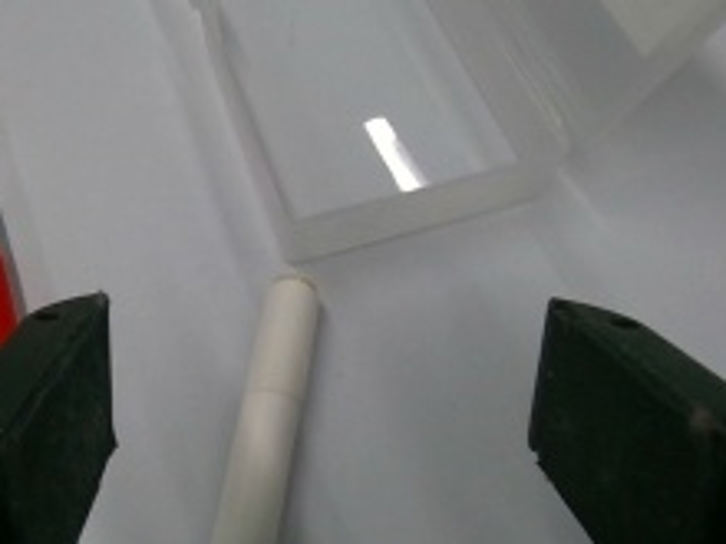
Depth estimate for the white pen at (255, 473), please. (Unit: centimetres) 14.5
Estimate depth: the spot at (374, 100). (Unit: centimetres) 20.1
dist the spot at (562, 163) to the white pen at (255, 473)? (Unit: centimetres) 11.3
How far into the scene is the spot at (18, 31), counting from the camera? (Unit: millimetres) 203
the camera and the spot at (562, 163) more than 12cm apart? yep
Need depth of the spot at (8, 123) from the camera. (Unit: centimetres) 18.7
